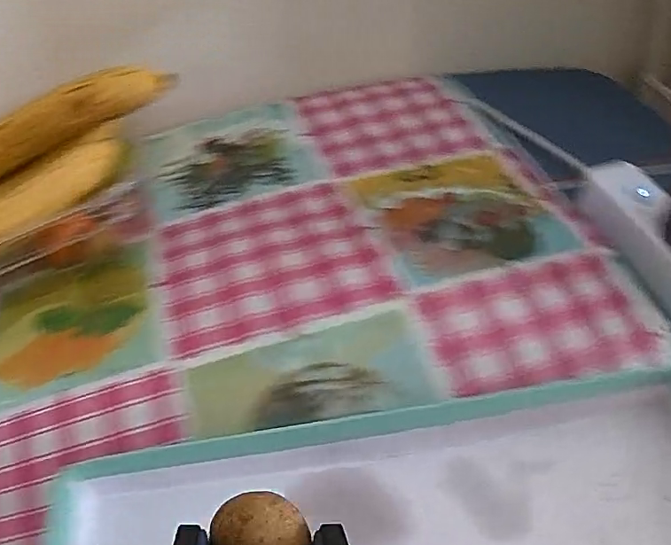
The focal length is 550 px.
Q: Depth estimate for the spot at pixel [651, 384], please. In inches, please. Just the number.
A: 8.8
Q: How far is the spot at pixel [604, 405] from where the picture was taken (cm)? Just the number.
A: 22.9
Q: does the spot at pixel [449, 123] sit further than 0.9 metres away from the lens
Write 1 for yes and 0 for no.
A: 0
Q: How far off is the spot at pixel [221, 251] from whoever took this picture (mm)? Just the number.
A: 322
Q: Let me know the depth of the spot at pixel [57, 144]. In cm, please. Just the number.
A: 31.6
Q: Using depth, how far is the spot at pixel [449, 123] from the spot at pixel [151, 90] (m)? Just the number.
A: 0.222
